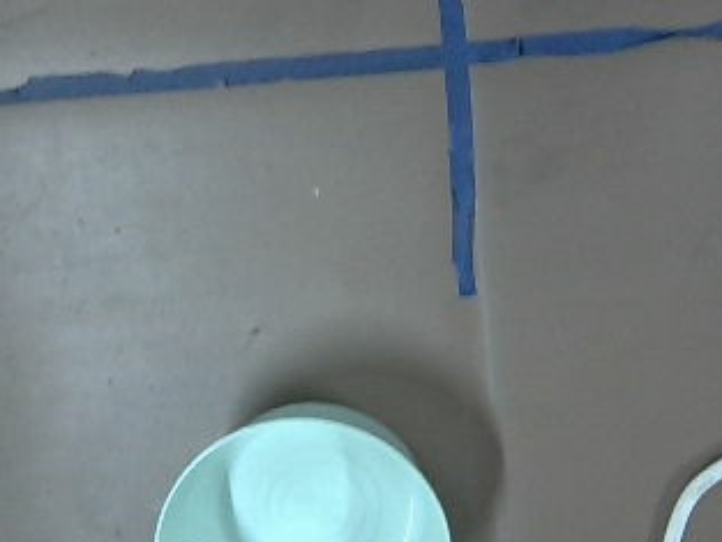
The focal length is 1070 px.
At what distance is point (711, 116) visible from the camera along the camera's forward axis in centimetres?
42.0

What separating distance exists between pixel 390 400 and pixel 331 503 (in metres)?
0.05

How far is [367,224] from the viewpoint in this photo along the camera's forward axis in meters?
0.45

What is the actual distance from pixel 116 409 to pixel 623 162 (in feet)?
0.79

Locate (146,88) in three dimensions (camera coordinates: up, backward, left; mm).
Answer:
(74, -437, 87)

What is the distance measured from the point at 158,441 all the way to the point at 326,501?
3.05 inches

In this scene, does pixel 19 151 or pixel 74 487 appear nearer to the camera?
pixel 19 151

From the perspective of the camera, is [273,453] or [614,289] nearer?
[614,289]

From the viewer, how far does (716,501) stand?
0.47 metres

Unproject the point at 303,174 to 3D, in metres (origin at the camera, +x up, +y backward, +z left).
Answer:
(0.040, -0.441, 0.024)

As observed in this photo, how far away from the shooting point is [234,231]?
17.74 inches

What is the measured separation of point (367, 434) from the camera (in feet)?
1.42

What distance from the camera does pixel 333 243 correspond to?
1.470ft

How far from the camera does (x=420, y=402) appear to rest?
1.524 feet

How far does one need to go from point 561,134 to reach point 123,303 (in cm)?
19.7

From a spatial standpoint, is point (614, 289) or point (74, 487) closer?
point (614, 289)

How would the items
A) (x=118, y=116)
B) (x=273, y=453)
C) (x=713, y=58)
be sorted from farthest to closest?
(x=273, y=453), (x=118, y=116), (x=713, y=58)

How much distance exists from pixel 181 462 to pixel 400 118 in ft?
0.59

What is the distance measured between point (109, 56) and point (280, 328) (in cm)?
13.2

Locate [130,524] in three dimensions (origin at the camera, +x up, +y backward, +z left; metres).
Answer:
(-0.111, -0.492, 0.101)

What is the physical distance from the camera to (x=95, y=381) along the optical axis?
1.556 feet

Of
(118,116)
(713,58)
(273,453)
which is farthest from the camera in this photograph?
(273,453)

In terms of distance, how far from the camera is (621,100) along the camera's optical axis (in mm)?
421
